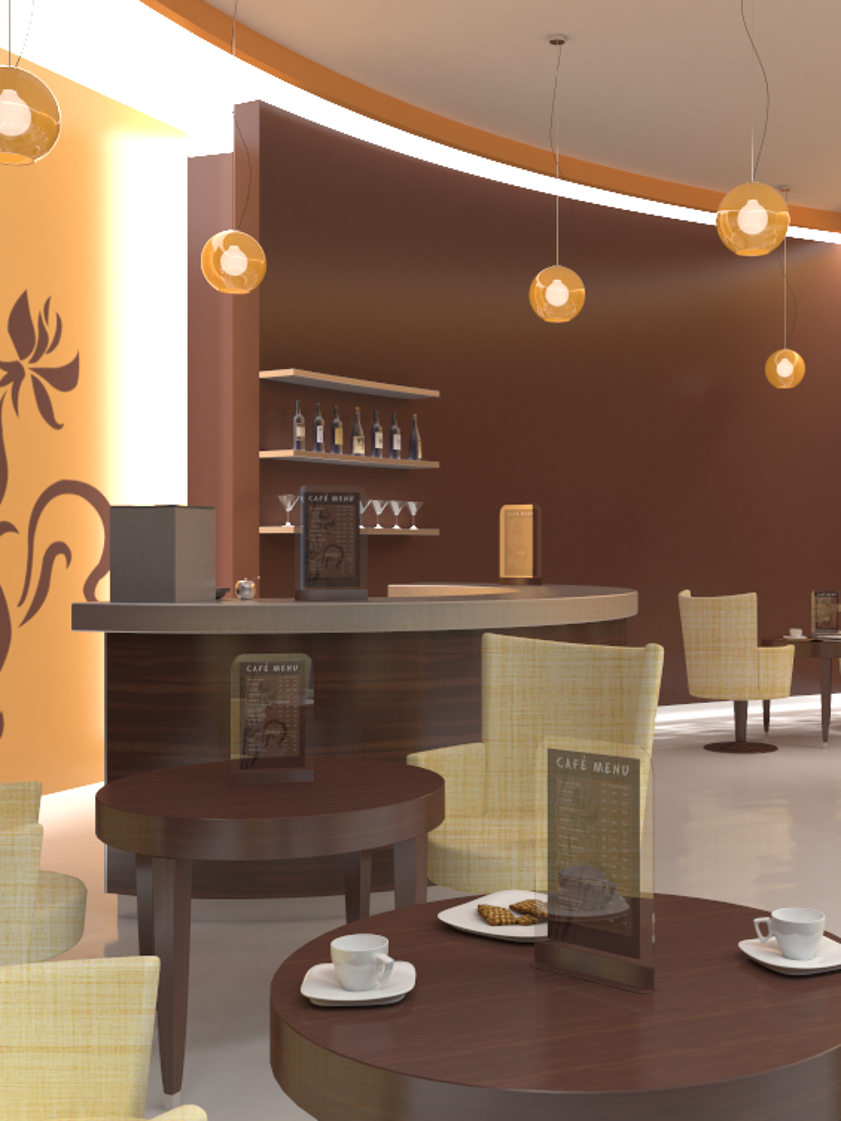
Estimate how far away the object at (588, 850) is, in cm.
187.4
